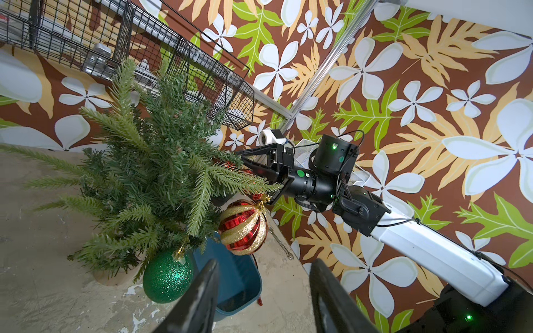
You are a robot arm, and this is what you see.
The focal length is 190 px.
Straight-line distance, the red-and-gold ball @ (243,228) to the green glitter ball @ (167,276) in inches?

3.9 in

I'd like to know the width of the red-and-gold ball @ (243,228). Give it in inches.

2.6 in

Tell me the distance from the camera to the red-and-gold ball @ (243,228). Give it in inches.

9.5 in

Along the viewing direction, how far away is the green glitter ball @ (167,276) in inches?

8.5 in

